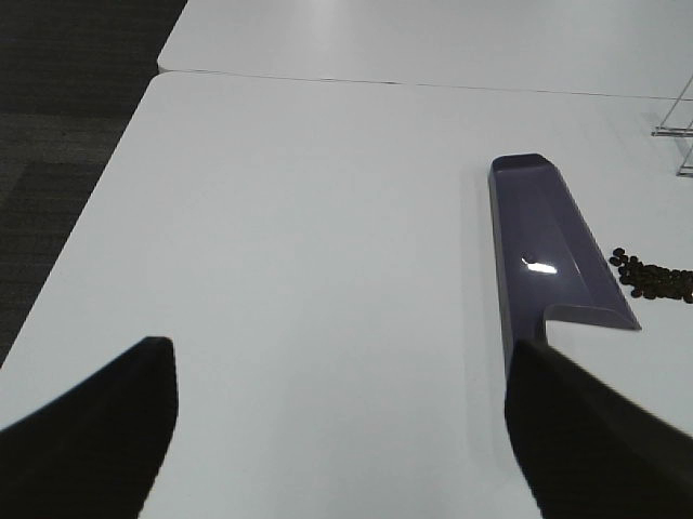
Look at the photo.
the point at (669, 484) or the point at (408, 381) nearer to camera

The point at (669, 484).

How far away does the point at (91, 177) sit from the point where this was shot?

About 149.1 centimeters.

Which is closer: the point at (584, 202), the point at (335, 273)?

The point at (335, 273).

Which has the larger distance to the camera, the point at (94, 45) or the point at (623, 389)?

The point at (94, 45).

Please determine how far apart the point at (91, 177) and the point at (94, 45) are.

About 71.7 centimeters.

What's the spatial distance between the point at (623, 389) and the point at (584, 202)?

About 19.6 centimeters.

